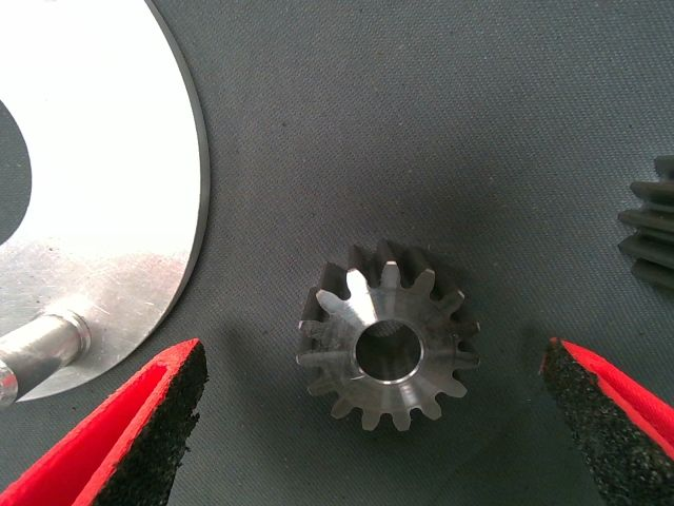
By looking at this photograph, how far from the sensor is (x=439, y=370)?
0.091 metres

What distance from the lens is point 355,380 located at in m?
0.093

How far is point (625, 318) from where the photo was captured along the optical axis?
4.50 inches

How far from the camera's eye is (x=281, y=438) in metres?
0.126

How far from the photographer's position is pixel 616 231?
109mm

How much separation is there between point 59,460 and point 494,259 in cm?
10.3

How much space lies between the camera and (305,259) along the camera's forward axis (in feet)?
0.369

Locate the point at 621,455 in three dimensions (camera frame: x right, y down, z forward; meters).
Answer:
(0.049, 0.034, 0.070)

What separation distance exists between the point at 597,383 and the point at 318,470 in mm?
87

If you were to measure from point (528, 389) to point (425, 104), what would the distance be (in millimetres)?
87

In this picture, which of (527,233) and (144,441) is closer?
(144,441)

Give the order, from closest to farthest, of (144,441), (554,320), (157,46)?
(144,441)
(157,46)
(554,320)

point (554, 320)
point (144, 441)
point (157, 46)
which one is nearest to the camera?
point (144, 441)

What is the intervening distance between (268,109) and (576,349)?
0.093 m

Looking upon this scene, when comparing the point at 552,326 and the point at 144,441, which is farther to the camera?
the point at 552,326

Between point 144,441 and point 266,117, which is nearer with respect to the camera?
point 144,441

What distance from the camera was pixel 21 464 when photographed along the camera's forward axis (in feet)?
0.419

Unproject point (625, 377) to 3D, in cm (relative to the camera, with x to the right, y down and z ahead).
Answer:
(5.4, 2.2, 7.6)

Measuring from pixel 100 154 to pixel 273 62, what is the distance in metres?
0.049

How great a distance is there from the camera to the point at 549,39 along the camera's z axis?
0.099 metres

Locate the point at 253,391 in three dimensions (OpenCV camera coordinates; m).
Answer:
(-0.026, 0.039, 0.122)

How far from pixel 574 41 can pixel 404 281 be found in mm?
73

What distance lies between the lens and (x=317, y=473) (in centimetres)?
12.9
